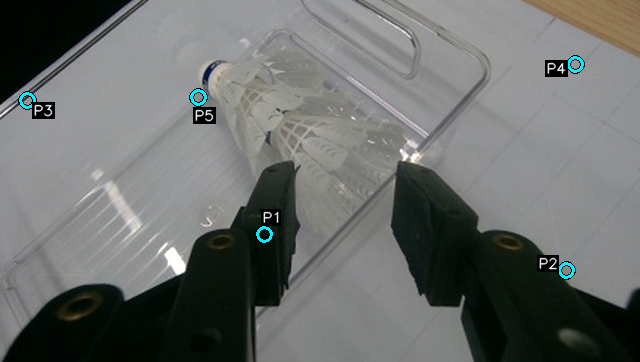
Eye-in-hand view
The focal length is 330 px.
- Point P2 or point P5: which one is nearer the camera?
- point P2
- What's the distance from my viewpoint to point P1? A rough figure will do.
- 8 cm
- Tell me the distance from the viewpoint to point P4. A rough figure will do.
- 20 cm
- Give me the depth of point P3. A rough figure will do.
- 26 cm
